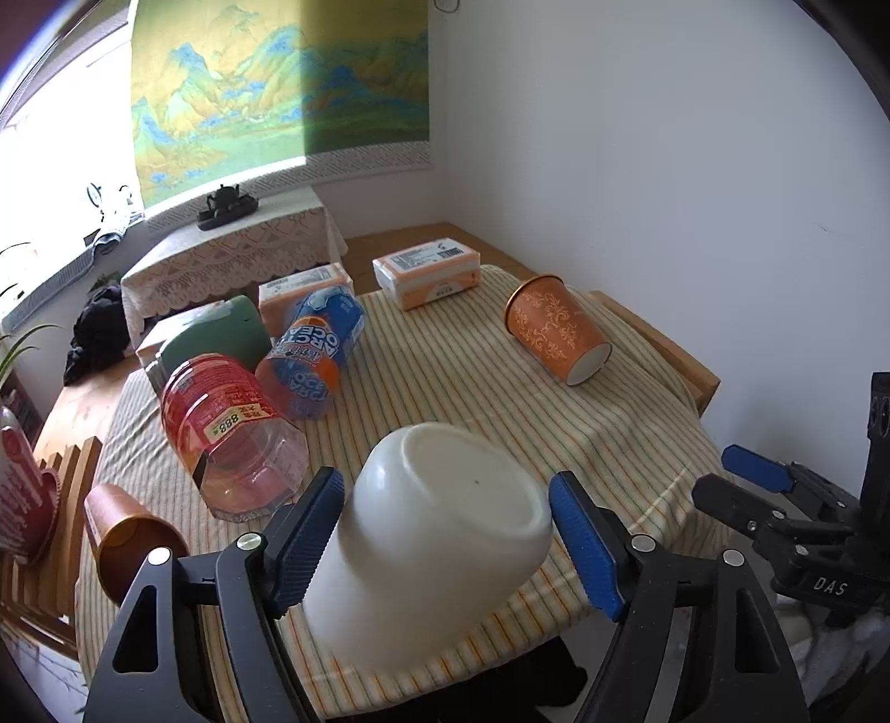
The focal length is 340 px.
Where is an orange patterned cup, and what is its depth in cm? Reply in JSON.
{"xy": [557, 334], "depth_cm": 26.8}
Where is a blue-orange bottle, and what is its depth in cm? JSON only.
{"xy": [315, 356], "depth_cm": 24.1}
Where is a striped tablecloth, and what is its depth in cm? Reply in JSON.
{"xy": [473, 390], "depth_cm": 29.1}
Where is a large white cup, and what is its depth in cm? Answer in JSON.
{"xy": [434, 534], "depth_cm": 8.5}
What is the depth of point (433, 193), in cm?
163.0
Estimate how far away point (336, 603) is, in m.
0.102
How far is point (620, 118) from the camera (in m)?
0.623
